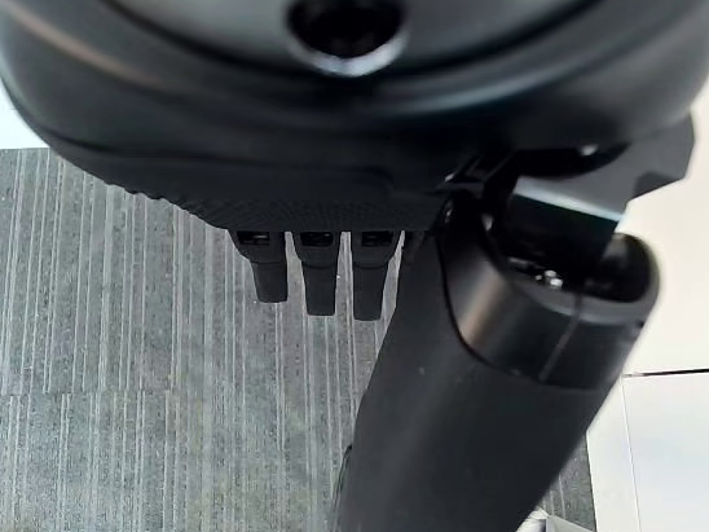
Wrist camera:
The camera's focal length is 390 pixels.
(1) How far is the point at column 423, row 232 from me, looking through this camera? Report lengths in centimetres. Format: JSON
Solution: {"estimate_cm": 7.7}
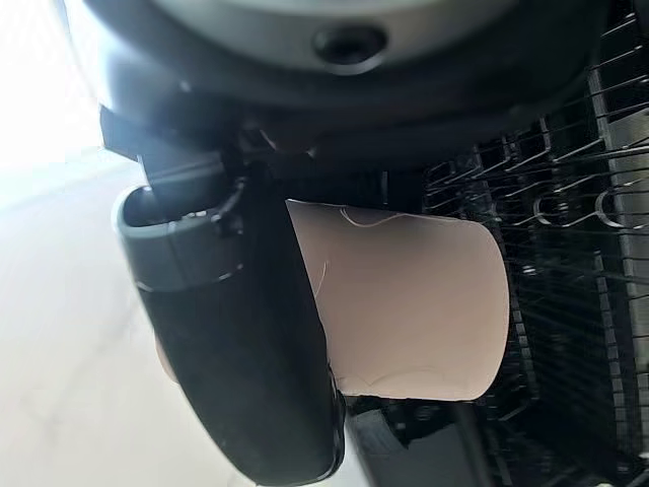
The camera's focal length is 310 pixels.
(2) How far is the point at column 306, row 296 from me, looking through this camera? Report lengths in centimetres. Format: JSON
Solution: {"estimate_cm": 8.1}
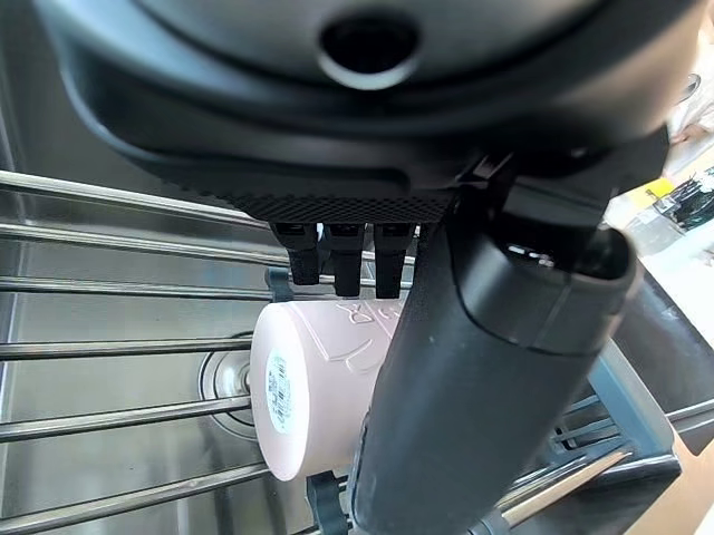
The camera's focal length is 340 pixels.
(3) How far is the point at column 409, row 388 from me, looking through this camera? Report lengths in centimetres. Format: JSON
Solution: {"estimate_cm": 7.6}
